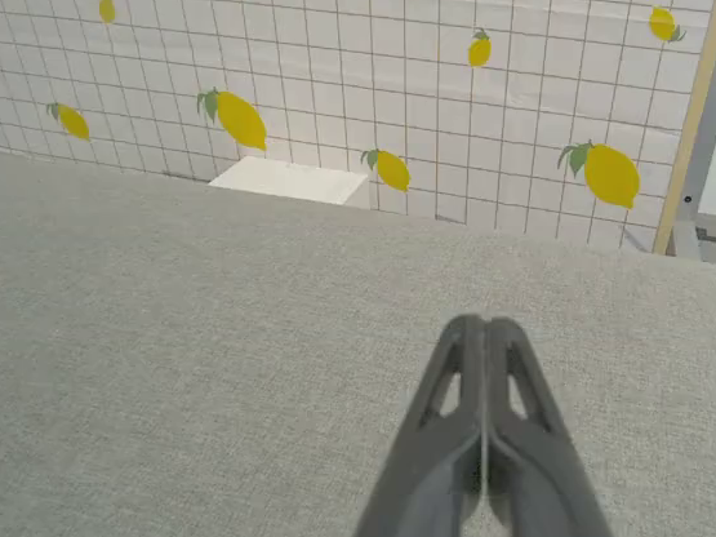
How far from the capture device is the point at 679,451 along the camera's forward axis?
0.867 ft

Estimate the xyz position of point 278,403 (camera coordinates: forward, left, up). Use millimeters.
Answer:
(305, 36, -63)

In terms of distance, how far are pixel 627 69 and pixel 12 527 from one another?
2.670 ft

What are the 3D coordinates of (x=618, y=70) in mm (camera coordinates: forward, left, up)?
(805, -347, 265)

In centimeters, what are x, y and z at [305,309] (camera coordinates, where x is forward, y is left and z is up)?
(36.8, 2.8, -2.3)

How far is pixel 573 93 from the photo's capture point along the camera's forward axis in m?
0.845

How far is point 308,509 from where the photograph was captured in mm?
257

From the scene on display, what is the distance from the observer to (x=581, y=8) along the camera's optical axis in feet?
2.578

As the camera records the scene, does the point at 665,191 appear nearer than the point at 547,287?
No

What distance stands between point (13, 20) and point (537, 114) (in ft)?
2.892

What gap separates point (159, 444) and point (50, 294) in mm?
146

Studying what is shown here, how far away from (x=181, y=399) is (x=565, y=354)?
192 millimetres

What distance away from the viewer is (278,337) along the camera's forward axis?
347mm

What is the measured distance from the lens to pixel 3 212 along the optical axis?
1.588 ft

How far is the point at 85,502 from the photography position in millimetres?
268

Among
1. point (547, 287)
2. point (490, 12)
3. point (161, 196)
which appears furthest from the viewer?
point (490, 12)

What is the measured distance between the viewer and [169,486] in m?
0.271

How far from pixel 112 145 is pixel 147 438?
1023 mm

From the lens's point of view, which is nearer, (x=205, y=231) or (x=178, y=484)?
(x=178, y=484)

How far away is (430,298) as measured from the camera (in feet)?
1.225

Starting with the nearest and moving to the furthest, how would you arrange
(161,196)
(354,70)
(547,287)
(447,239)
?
(547,287) < (447,239) < (161,196) < (354,70)

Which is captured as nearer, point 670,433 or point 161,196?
point 670,433

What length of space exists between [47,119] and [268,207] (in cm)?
92.4
